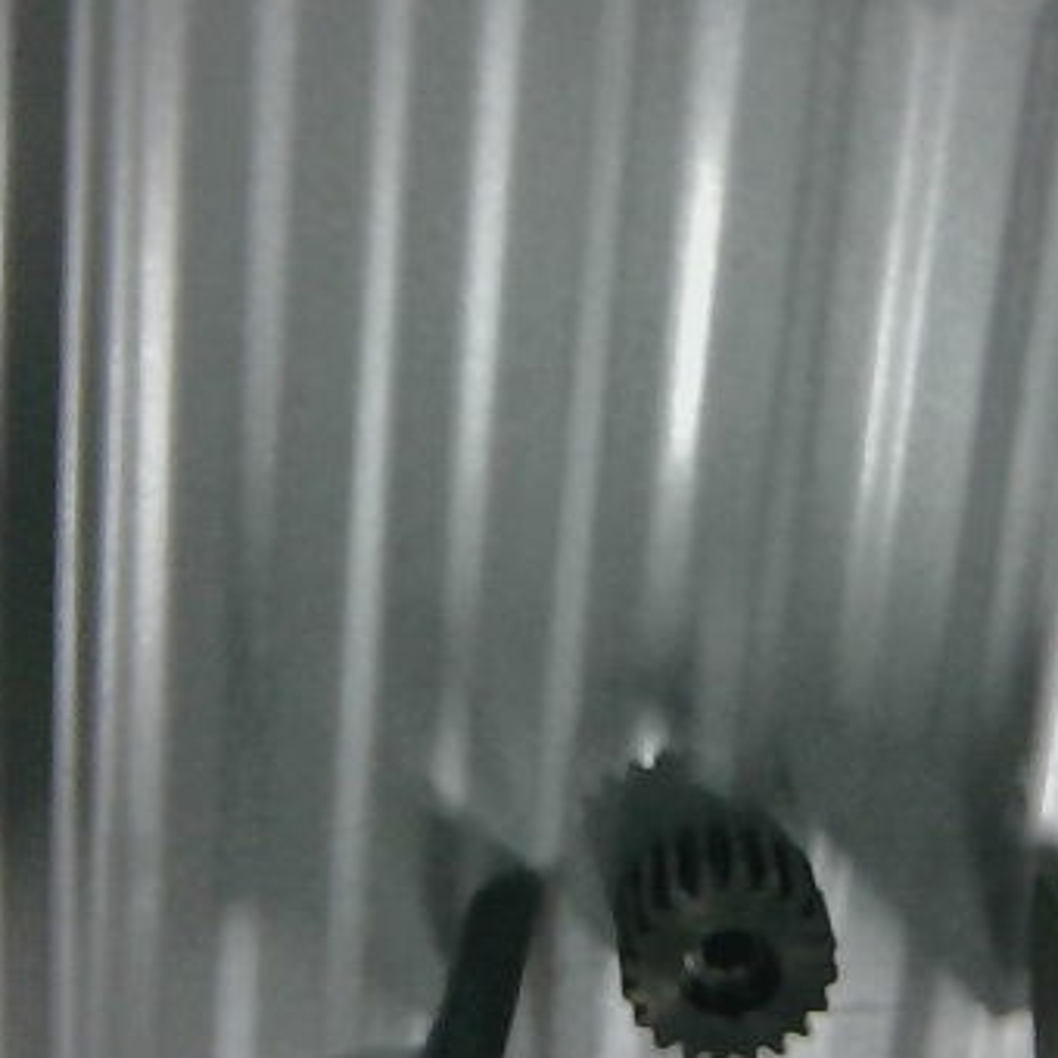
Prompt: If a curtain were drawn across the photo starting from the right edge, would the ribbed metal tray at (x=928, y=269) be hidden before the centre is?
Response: yes

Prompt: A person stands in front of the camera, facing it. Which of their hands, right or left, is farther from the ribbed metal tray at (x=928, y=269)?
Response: right

